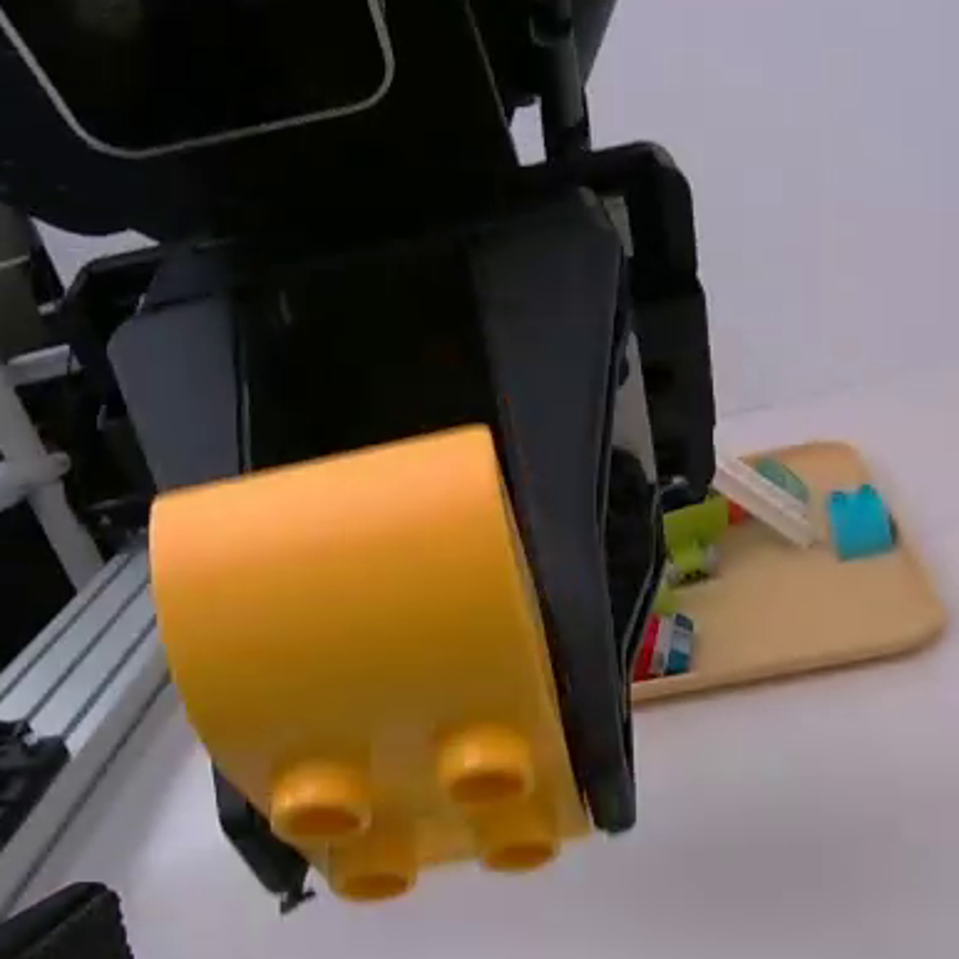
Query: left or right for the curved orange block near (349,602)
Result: Left for the curved orange block near (349,602).
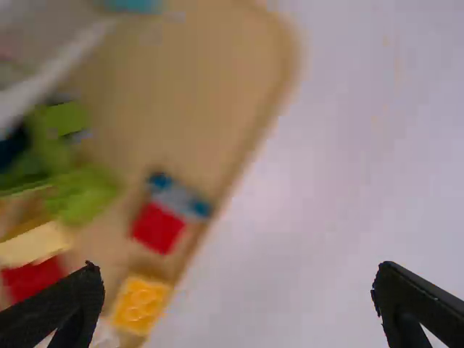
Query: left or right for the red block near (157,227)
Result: Left for the red block near (157,227).
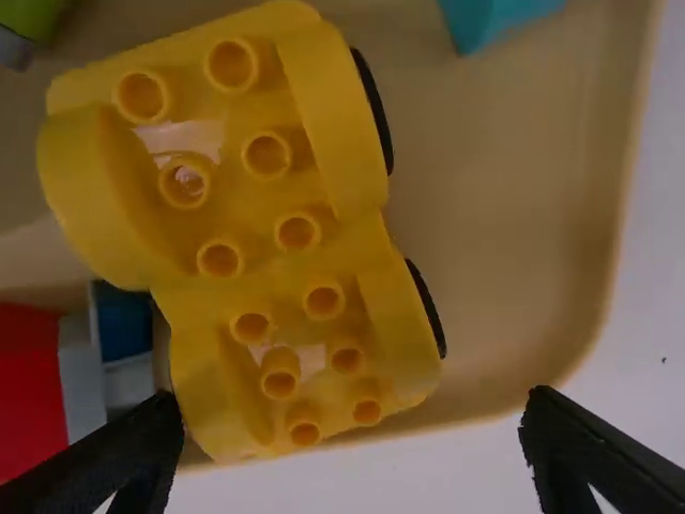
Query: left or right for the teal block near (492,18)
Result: Right for the teal block near (492,18).
